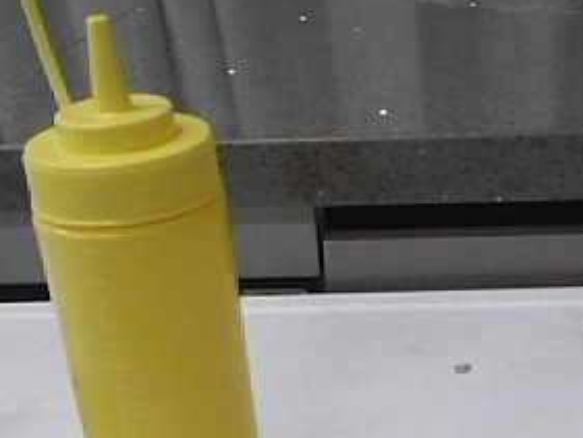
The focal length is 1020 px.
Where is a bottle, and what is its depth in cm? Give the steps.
Location: (131, 221)
Edge pixels: (47, 269), (232, 240)
Size in the image = sqrt((232 - 47)^2 + (269 - 240)^2) = 187 px
True size: about 6.0 cm
Distance = focal length * true size / size in the image = 1020 * 6.0 / 187 = 32.7 cm
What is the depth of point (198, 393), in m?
0.35
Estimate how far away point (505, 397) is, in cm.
49.2
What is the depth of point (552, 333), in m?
0.55
